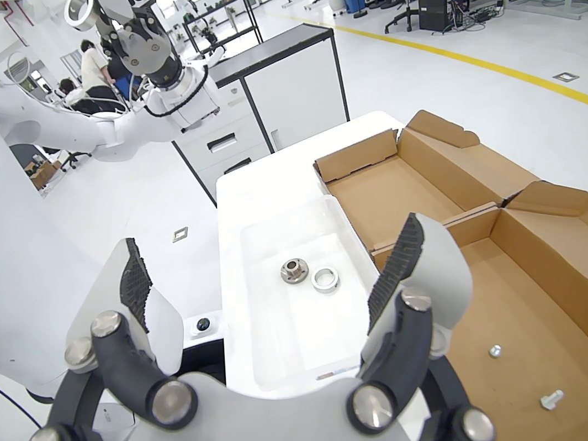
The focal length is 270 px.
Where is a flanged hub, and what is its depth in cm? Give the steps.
Pixel: (294, 270)
Edge pixels: (281, 274), (308, 268)
Apparent size = sqrt((308 - 281)^2 + (274 - 268)^2) = 28 px
Real size ≈ 5.4 cm
Distance = focal length * real size / apparent size = 270 * 5.4 / 28 = 52.1 cm
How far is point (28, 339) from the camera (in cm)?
35.3
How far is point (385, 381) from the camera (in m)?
0.059
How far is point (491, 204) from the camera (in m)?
0.403
